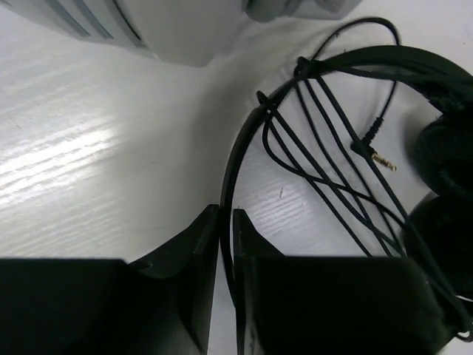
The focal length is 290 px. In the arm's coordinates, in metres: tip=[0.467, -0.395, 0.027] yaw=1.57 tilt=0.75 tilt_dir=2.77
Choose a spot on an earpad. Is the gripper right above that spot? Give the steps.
Earpad: at (442, 151)
Going straight down, the gripper lands at: (224, 212)
Error right in the image ≈ 0.106 m
Error up in the image ≈ 0.032 m
Image right, in the arm's axes = (cos(yaw), sin(yaw)) = (cos(1.57), sin(1.57)) = (0.001, 1.000)
Image up, in the arm's axes = (-sin(yaw), cos(yaw)) = (-1.000, 0.001)
Move = error right × image right + error up × image up = 0.106 × (0.001, 1.000) + 0.032 × (-1.000, 0.001) = (-0.032, 0.106) m
Target = tip + move = (0.467, -0.395) + (-0.032, 0.106) = (0.435, -0.289) m
Length of the move = √((-0.032)² + 0.106²) = 0.111 m
Lined up (within 0.02 m)? 0.111 ≥ 0.02, so no
